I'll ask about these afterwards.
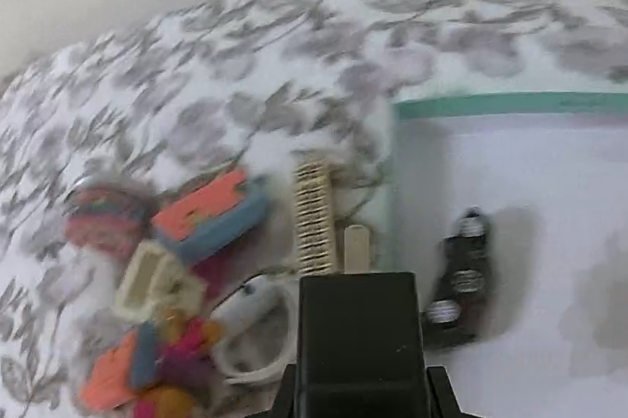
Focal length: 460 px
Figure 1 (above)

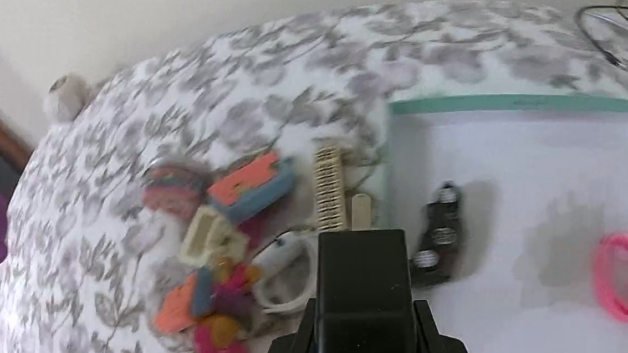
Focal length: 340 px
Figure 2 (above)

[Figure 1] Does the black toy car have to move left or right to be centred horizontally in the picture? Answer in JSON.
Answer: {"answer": "left"}
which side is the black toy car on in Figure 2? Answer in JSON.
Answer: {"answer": "right"}
